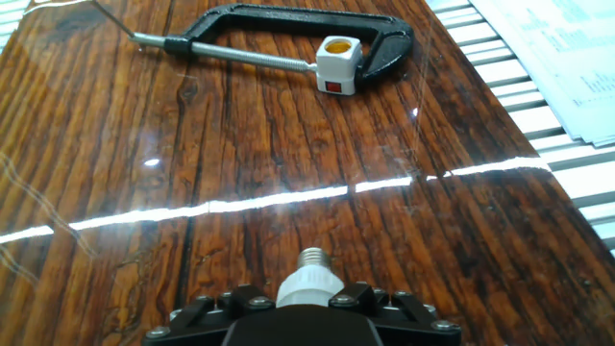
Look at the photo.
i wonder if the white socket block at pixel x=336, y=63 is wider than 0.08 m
Nope.
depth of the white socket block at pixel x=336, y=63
Around 0.450 m.
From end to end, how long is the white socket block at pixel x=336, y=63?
Around 0.060 m.
